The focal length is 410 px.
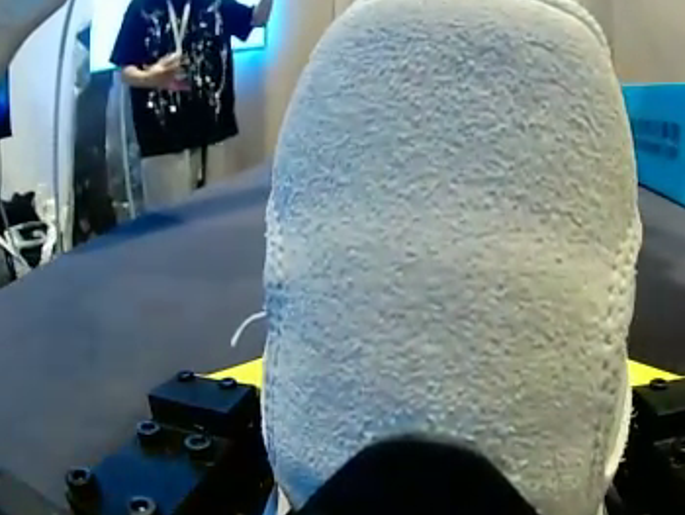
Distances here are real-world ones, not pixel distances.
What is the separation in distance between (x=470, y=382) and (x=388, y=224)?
2.7cm

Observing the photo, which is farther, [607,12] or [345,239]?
[607,12]

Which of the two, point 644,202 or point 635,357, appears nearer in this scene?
point 635,357

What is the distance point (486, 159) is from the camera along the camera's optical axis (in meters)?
0.058

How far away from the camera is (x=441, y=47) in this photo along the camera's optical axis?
5.9 centimetres

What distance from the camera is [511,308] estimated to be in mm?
56

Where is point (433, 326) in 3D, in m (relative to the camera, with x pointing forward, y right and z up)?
(0.058, 0.013, -0.010)

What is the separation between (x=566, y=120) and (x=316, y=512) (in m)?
0.071

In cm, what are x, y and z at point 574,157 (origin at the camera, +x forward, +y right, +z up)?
(5.5, 3.6, 1.5)

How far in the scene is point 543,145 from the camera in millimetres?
56

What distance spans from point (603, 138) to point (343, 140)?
0.044 metres

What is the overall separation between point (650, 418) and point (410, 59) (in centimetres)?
8.3

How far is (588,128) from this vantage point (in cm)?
5.5

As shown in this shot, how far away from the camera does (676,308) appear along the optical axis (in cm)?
17.2

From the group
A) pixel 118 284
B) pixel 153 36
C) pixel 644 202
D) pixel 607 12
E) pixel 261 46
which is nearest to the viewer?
pixel 118 284

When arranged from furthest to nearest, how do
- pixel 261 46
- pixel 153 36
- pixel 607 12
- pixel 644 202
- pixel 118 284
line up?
1. pixel 261 46
2. pixel 607 12
3. pixel 153 36
4. pixel 644 202
5. pixel 118 284

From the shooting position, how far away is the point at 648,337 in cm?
15.7

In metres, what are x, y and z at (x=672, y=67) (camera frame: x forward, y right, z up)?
(1.233, 1.419, 0.824)

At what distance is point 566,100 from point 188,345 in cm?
20.2

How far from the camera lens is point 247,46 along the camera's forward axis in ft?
6.085

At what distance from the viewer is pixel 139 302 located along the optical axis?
0.251 metres

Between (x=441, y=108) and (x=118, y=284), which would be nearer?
(x=441, y=108)

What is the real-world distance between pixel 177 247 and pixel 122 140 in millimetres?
2165
